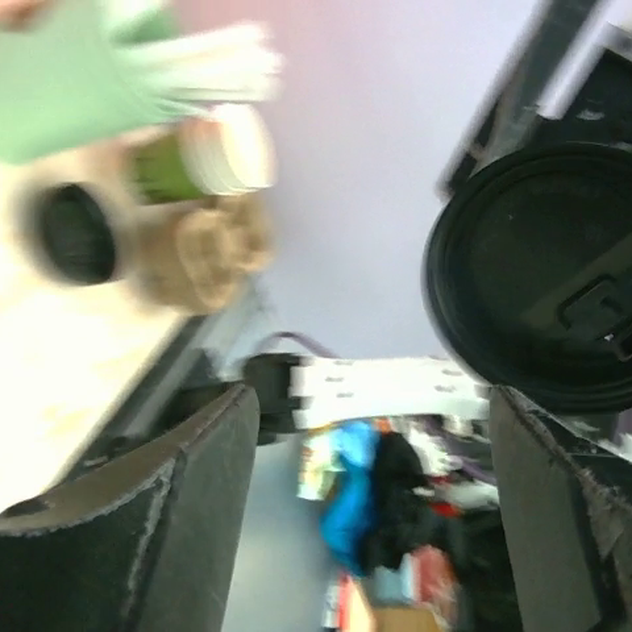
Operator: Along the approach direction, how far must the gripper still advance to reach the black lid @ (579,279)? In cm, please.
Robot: I'd say 4.7 centimetres.
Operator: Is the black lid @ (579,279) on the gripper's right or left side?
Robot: Confirmed: right.
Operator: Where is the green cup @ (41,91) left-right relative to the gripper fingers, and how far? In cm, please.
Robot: Estimate: 24.5 centimetres left.
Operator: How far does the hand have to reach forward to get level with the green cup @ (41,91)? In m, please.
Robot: Something like 0.316 metres.
